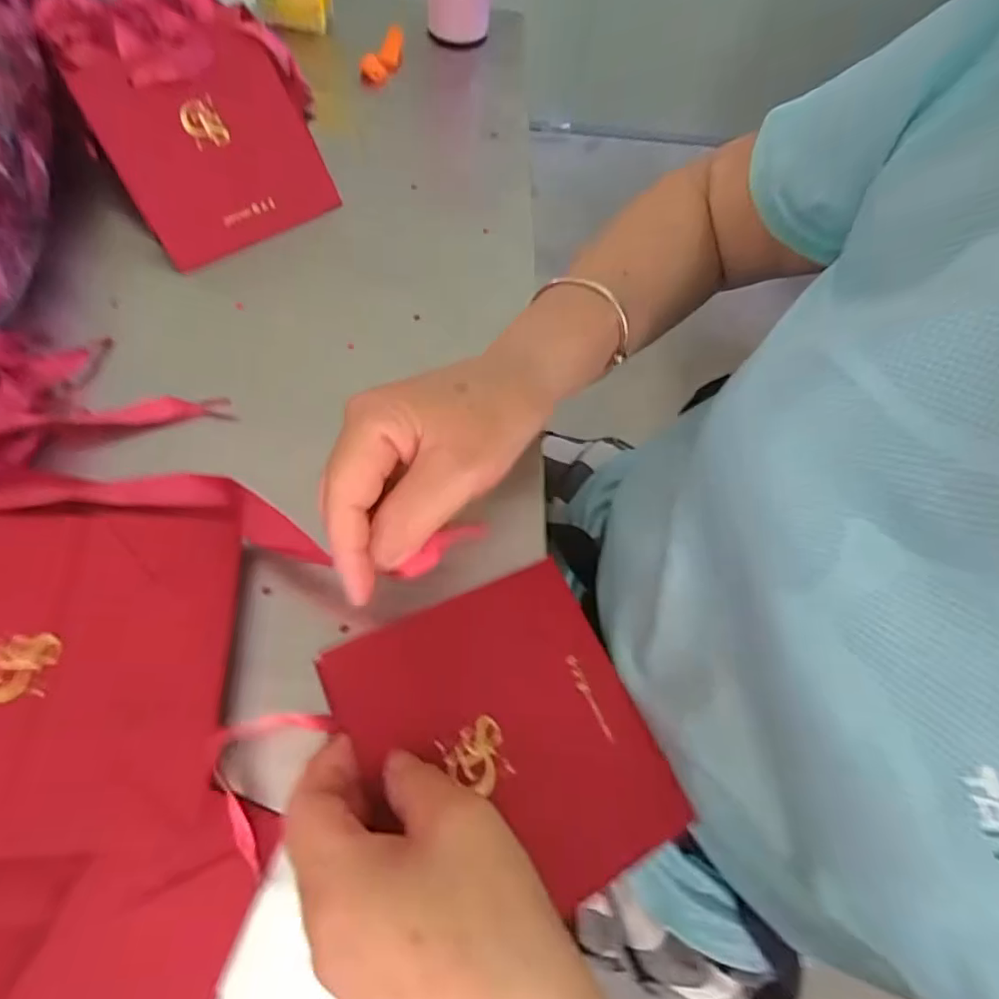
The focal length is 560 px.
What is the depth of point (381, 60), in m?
0.543
